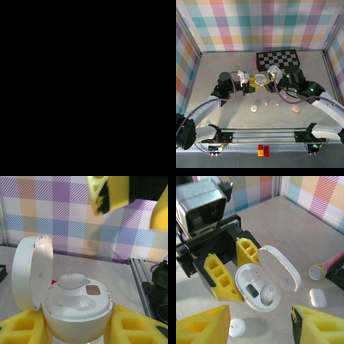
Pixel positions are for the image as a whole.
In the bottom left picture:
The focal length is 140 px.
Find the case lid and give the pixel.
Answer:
(32,272)

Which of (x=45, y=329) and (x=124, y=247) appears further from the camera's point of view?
(x=124, y=247)

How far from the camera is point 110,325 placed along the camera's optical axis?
7.0 centimetres

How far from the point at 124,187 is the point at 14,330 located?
0.136m

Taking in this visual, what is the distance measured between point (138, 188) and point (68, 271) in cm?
48.3

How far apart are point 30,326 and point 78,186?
0.680 metres

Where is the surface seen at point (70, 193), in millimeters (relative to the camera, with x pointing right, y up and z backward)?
(-66, 316, -654)

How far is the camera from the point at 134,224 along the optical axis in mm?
685

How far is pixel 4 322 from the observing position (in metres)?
0.062

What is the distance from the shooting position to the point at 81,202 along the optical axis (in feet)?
2.185

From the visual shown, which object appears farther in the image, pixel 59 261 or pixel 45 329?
pixel 59 261

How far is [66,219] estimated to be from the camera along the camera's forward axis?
71.4 centimetres

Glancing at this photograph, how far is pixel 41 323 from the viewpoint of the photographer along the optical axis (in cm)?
6.2

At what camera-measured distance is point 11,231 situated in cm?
78.4

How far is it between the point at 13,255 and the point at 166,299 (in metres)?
0.672

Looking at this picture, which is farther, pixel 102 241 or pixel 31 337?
pixel 102 241

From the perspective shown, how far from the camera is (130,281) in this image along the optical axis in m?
0.579

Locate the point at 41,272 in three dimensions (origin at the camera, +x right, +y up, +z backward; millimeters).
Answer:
(-25, -7, -81)
